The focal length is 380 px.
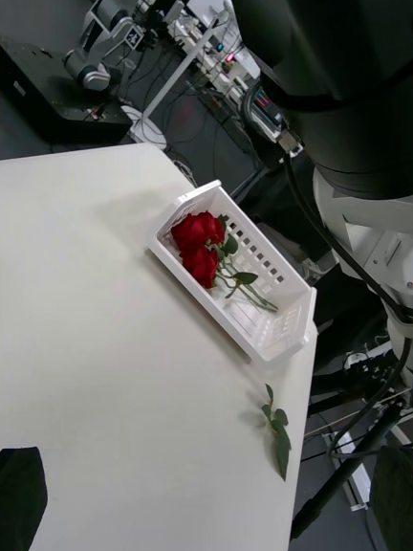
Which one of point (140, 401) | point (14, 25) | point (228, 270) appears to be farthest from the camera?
point (14, 25)

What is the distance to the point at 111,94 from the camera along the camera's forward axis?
8.365ft

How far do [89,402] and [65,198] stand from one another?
0.36 metres

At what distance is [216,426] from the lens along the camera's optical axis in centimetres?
58.0

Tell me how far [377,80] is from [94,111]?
2.39 m

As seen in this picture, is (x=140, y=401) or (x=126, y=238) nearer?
(x=140, y=401)

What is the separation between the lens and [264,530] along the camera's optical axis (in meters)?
0.53

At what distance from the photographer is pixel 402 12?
0.341 feet

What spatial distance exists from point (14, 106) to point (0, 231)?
1874 millimetres

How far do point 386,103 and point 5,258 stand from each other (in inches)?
19.44

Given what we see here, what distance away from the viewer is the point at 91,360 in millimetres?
496

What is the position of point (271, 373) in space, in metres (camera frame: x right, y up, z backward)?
(0.134, -0.203, -0.777)

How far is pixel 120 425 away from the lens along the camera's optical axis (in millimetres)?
470

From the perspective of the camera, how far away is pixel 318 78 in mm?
128

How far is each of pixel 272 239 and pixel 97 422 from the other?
1730 millimetres

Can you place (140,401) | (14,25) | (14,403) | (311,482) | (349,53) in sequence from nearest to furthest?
(349,53) < (14,403) < (140,401) < (311,482) < (14,25)

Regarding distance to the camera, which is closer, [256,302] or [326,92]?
[326,92]

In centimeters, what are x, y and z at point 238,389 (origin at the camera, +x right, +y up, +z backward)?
(5.7, -20.5, -67.2)

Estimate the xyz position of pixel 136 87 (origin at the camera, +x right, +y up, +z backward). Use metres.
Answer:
(-0.624, 1.675, -3.312)

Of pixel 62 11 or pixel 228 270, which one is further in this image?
pixel 62 11

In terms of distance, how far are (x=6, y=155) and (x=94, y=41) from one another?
2.998ft

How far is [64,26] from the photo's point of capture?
3101 mm

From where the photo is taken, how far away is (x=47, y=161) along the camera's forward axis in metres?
0.68
